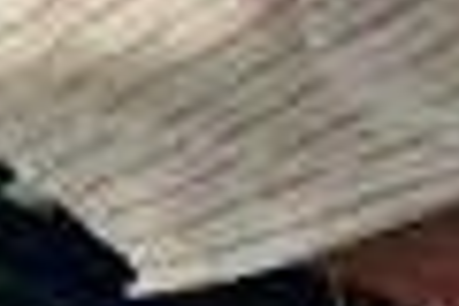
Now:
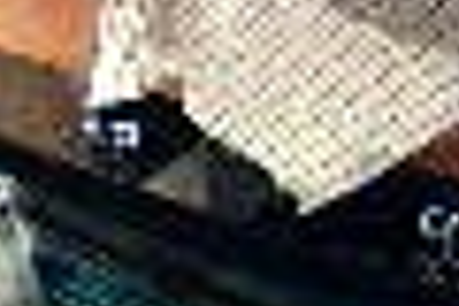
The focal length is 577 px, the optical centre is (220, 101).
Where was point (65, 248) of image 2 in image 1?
out of view
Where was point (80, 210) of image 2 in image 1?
out of view
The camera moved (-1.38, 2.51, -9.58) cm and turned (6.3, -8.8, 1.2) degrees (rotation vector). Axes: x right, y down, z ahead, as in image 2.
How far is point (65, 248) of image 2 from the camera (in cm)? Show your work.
Same point in image 1: out of view, so can't triangulate
Estimated depth ≈ 40.3 cm
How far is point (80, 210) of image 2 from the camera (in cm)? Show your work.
Same point in image 1: out of view, so can't triangulate
Estimated depth ≈ 38.2 cm
